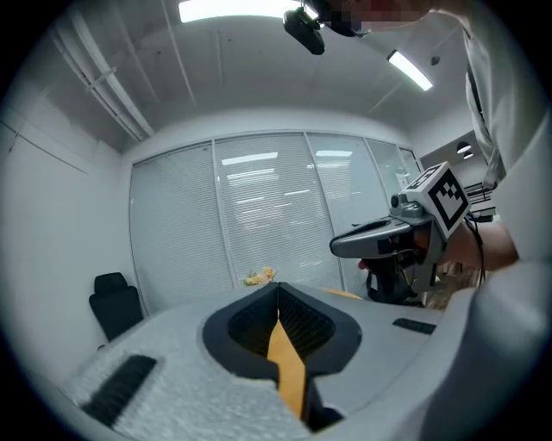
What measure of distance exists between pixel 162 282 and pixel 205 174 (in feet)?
3.845

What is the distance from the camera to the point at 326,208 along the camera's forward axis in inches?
52.75

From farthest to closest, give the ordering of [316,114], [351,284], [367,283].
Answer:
1. [316,114]
2. [351,284]
3. [367,283]

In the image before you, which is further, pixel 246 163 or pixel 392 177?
pixel 392 177

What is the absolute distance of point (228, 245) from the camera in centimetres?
113.2

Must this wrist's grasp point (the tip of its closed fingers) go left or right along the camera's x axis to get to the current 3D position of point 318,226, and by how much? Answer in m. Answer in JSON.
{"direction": "right", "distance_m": 0.431}

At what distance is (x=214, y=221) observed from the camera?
3.751 ft

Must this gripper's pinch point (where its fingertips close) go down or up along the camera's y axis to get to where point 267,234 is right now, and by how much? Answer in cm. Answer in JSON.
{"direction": "down", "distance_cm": 8.3}

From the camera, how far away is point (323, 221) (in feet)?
4.315

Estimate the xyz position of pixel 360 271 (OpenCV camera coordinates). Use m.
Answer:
(0.988, 0.609, 1.319)

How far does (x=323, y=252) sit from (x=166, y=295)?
1663 mm

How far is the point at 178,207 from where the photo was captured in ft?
3.592

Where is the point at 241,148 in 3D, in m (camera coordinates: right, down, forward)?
(-0.366, -0.772, 1.272)

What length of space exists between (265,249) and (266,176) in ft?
2.380

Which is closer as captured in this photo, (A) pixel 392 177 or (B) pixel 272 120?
(B) pixel 272 120

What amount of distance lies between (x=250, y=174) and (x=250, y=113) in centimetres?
87.2

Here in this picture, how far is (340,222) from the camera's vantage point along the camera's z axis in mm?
1345

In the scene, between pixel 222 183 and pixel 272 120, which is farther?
pixel 272 120

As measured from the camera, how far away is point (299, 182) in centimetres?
132.6

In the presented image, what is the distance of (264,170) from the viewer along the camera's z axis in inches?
50.35

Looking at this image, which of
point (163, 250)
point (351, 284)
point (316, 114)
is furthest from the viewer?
point (316, 114)

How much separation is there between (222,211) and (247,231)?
300mm

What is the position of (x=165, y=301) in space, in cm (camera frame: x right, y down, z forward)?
(-111.8, 81.9, 94.7)

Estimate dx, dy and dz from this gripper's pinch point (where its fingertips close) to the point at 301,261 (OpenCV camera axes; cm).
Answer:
(24.0, 35.2, 111.9)

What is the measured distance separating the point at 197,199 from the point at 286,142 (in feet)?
3.745

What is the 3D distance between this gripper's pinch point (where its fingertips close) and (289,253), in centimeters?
114.7

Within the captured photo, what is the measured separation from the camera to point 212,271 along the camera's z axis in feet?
3.560
